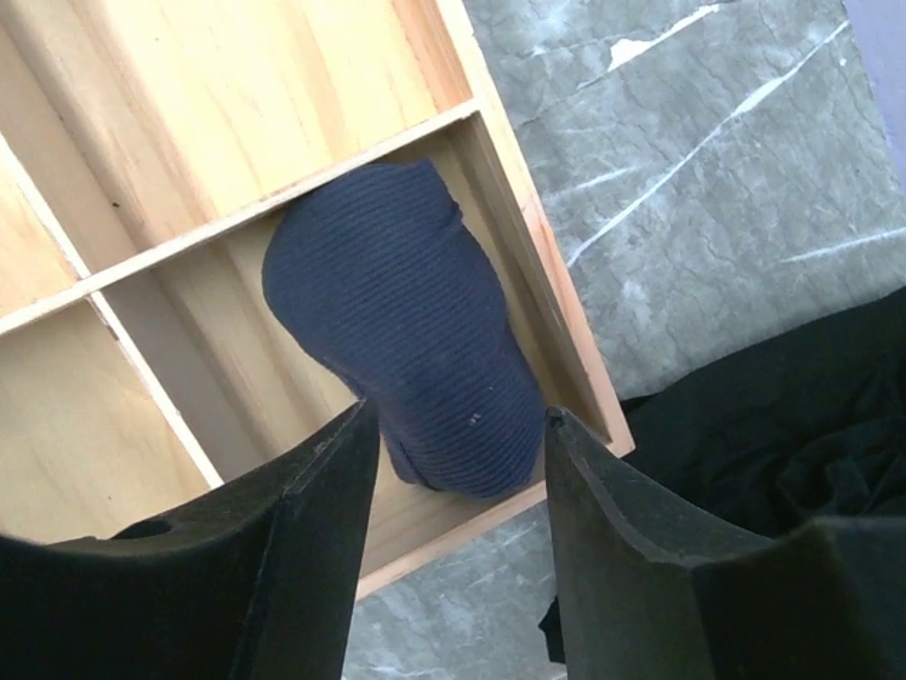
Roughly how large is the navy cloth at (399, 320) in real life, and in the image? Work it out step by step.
Real size ≈ 10.1 cm
Endpoints: (324, 186), (498, 495)
Size in pixels = √((498 - 324)² + (495 - 186)²) = 355 px
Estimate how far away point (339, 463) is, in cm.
10.9
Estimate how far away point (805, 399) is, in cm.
26.2
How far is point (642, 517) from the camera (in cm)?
7.9
